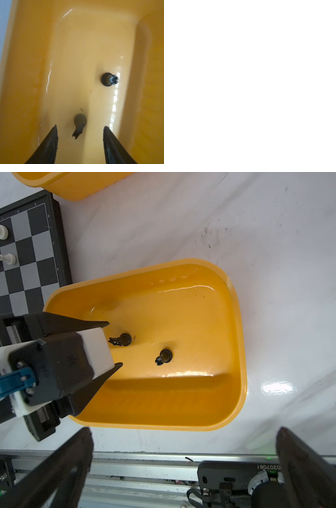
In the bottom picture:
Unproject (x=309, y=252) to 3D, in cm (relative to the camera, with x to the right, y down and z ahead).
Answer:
(15.5, -9.0, 18.9)

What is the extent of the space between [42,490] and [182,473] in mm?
271

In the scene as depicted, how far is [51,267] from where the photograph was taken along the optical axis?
11.43 inches

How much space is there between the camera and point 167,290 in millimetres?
248

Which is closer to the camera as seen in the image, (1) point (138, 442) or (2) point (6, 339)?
(2) point (6, 339)

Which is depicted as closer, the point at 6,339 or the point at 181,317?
the point at 6,339

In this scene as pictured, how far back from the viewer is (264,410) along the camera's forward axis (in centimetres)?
23.3

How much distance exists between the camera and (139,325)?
0.273 m

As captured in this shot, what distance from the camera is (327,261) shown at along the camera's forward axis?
0.185 metres

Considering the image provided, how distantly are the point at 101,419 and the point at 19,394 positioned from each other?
0.146 metres

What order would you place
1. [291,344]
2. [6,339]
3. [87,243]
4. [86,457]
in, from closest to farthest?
[86,457] → [6,339] → [291,344] → [87,243]

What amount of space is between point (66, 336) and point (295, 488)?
0.438ft

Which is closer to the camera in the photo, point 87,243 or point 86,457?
point 86,457

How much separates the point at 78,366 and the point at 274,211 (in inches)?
9.49

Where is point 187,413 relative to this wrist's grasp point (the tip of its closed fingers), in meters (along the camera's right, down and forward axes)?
(0.017, 0.034, 0.127)

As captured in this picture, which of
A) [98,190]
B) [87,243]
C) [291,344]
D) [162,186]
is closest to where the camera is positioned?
[291,344]

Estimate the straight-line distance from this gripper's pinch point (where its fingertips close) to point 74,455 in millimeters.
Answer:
48

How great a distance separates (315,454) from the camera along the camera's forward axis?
7.0cm

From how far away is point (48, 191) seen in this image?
0.270 metres

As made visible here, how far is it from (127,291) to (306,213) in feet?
0.734

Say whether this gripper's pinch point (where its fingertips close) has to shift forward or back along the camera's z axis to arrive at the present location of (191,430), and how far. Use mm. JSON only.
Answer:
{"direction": "forward", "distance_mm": 103}

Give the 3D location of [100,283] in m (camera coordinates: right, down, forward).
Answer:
(-0.074, -0.060, 0.212)

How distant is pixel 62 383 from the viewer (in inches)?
4.29

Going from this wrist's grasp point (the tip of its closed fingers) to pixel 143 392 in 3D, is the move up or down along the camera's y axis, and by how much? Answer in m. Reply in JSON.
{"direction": "down", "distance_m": 0.026}

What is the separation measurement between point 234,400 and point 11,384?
6.88 inches

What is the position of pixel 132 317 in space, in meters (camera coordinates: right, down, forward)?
(-0.050, -0.031, 0.274)

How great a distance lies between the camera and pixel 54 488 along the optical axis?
76mm
